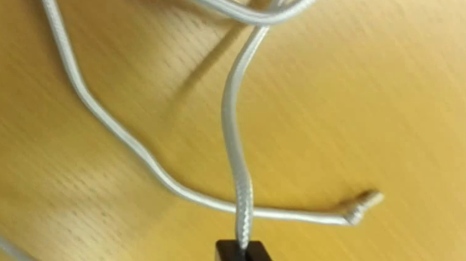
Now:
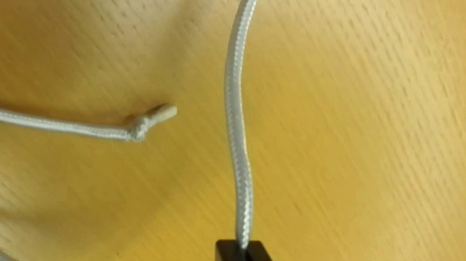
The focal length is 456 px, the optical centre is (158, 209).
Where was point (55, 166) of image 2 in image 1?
[275, 245]
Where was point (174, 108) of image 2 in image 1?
[379, 194]
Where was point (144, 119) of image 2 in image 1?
[358, 207]
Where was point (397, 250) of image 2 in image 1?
out of view
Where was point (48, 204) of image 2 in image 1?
out of view
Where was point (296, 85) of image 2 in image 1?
out of view
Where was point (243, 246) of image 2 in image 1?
on the gripper
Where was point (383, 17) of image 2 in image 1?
out of view
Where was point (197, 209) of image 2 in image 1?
out of view
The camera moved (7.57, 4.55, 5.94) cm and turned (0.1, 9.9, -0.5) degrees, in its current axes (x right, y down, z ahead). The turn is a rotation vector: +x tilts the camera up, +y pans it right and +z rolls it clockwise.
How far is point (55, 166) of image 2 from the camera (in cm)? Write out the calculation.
In image 1: (275, 245)
Lens distortion: small
Without the rotation = (275, 245) rotated by (-0.1, -9.9, 0.5) degrees = (194, 245)
Shift in x = 194 - 55 = 139 px
Pixels from centre = 194 - 158 = 36 px
Depth = (focal length * move right - pixels from centre * move ahead) / shift = (456 * 7.57 - 36 * 5.94) / 139 = (3451.92 - 213.84) / 139 = 3238.08 / 139 = 23.3 cm
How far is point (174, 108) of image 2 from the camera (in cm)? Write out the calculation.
In image 1: (379, 194)
Lens distortion: small
Without the rotation = (379, 194) rotated by (-0.1, -9.9, 0.5) degrees = (288, 197)
Shift in x = 288 - 174 = 114 px
Pixels from centre = 288 - 158 = 130 px
Depth = (focal length * move right - pixels from centre * move ahead) / shift = (456 * 7.57 - 130 * 5.94) / 114 = (3451.92 - 772.2) / 114 = 2679.72 / 114 = 23.5 cm
